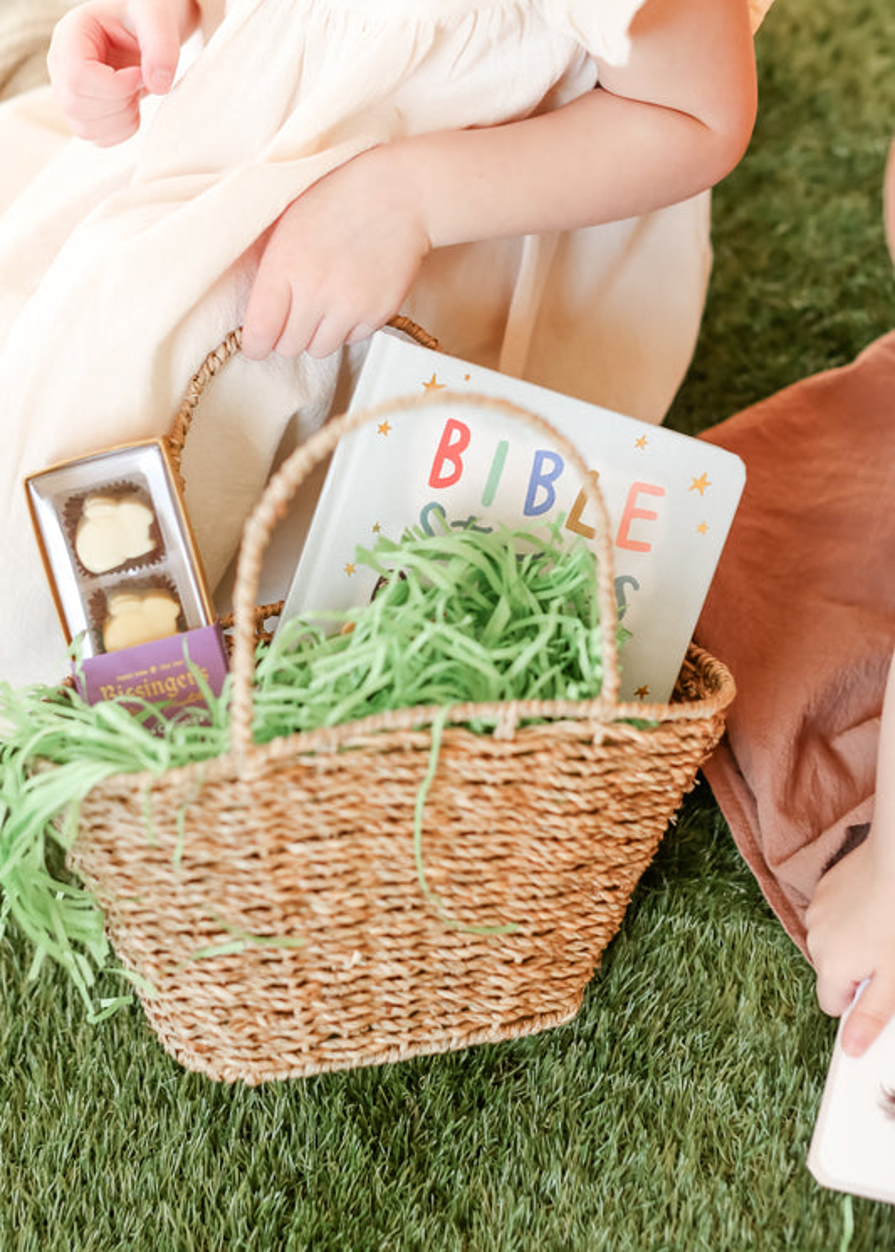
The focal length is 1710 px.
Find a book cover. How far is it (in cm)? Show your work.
Position in the image: (523, 489)
Edges: (338, 452), (721, 542)
Apparent size = √((721 - 338)² + (542 - 452)²) = 393 px
Real size ≈ 18.1 cm
Depth = focal length · real size / apparent size = 1710 · 18.1 / 393 = 78.8 cm
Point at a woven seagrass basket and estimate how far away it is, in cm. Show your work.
Position in the image: (358, 861)
Edges: (126, 962), (731, 695)
Apparent size = √((731 - 126)² + (962 - 695)²) = 661 px
Real size ≈ 27.6 cm
Depth = focal length · real size / apparent size = 1710 · 27.6 / 661 = 71.4 cm
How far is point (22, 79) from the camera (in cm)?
101.1
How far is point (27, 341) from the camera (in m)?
0.782
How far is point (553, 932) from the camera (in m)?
0.764
